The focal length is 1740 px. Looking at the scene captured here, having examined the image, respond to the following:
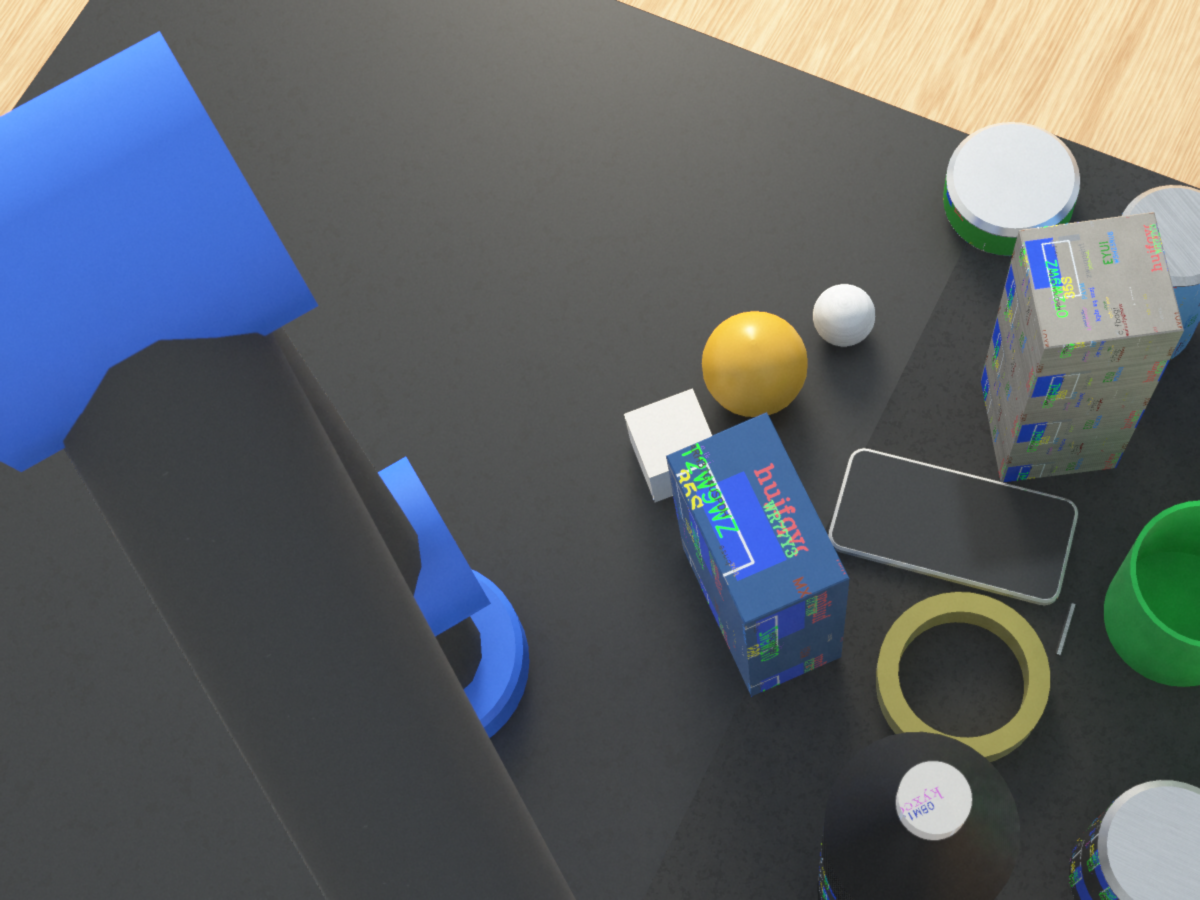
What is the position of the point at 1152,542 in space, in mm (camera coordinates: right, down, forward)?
(327, 55, 1028)

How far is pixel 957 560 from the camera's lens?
41.93 inches

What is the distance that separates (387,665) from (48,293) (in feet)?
0.469

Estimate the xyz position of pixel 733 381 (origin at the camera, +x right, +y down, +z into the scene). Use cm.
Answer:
(8.2, -4.2, 107.3)

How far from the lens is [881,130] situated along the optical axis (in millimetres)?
1189

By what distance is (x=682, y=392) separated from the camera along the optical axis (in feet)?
3.558

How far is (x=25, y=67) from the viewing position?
2.072m

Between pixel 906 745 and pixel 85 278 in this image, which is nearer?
pixel 85 278

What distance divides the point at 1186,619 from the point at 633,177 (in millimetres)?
464

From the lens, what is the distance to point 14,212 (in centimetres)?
45.1

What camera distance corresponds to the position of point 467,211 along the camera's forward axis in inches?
47.22

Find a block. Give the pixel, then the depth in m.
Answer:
(664, 436), 1.075 m

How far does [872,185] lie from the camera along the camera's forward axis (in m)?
1.174

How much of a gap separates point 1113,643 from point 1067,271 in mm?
253

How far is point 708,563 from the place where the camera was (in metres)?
0.960

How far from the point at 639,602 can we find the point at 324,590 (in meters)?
0.600

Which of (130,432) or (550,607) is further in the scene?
(550,607)

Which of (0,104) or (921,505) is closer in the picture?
(921,505)

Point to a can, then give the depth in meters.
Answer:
(1009,185), 1.123 meters
